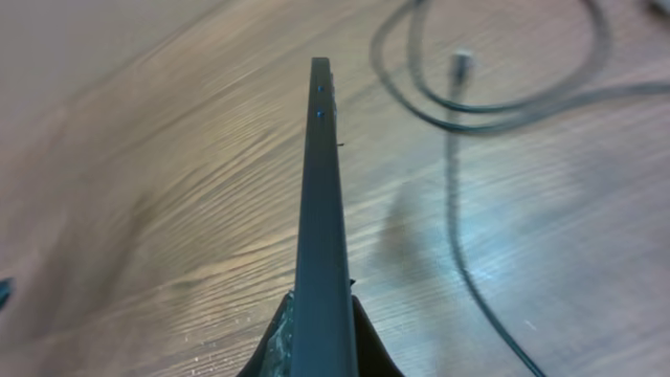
Given point [69, 157] and point [401, 298], the farther one from the lens is point [69, 157].
Given point [403, 201] and point [476, 273], the farther one from the lens is point [403, 201].
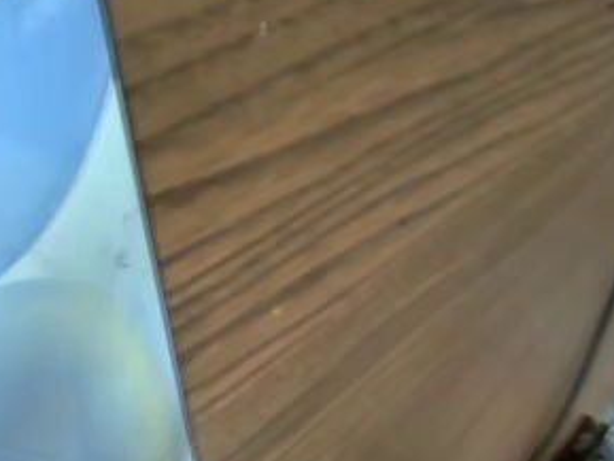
Given point [54, 162] and point [120, 451], the farther one from the lens is point [120, 451].
Given point [304, 366] and point [568, 124], the farther one from the lens is point [568, 124].
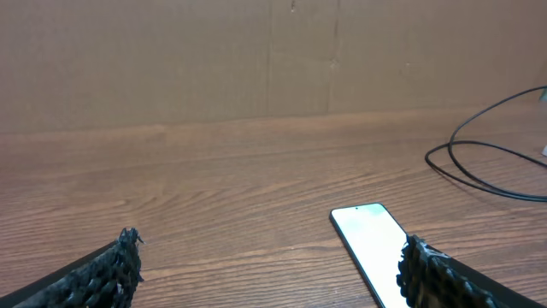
Given point [383, 222] and point [259, 108], the farther one from the lens is point [259, 108].
Given point [311, 122] and point [449, 87], the farther one from the lens is point [449, 87].
